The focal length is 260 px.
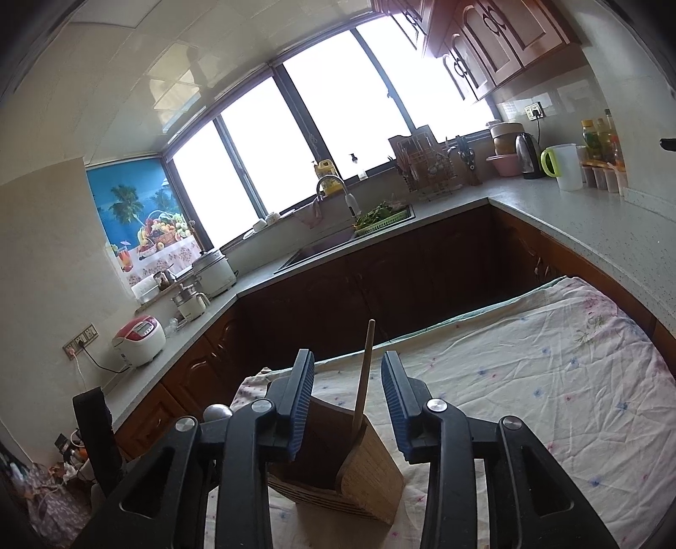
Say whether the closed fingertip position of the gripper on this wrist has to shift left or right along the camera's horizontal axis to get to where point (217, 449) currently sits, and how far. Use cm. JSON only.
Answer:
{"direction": "left", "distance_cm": 4.0}

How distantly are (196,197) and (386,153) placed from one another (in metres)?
1.712

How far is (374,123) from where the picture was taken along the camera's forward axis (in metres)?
1.520

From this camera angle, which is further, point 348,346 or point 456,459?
point 348,346

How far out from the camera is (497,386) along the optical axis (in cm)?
29.2

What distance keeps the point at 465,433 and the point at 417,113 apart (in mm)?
1902

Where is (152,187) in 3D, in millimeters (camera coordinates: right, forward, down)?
(-1647, 1667, -885)

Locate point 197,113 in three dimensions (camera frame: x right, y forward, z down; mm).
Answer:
(-1275, 1603, -1534)

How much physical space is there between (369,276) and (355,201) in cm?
54.0

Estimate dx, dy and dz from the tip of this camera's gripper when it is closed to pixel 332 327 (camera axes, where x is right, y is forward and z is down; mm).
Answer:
(-63, 1274, 168)

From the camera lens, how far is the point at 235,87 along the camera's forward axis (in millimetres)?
1484

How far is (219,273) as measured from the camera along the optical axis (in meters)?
1.681

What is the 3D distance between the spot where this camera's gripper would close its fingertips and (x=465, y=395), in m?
0.267

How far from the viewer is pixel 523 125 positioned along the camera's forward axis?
1.035 meters

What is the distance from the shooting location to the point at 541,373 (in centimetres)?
26.2

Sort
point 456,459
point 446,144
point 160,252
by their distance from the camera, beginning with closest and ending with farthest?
point 456,459 < point 446,144 < point 160,252

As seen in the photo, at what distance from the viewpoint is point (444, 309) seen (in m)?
1.212

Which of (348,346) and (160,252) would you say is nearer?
(348,346)

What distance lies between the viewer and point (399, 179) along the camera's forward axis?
147.1cm

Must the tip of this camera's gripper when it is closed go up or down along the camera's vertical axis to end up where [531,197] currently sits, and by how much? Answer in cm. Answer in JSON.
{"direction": "up", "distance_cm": 36.5}

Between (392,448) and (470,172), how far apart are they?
141.6cm

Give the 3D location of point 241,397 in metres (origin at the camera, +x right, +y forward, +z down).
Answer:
(-0.241, 0.541, 0.253)

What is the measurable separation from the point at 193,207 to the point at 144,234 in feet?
2.048

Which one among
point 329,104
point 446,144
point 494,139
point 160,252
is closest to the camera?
point 494,139

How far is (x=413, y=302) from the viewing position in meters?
1.232

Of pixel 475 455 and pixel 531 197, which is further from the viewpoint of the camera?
pixel 531 197

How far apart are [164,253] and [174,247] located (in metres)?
0.129
